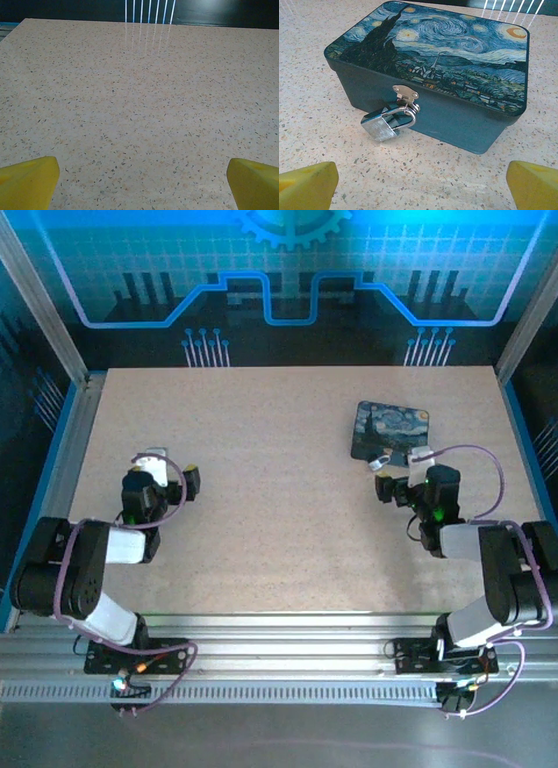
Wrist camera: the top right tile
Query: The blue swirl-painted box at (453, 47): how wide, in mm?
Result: about 169 millimetres
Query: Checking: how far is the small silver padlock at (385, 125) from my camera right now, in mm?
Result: about 160 millimetres
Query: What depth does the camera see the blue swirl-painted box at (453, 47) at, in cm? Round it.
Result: about 16 centimetres
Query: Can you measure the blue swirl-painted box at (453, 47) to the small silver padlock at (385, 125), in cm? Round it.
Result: about 9 centimetres
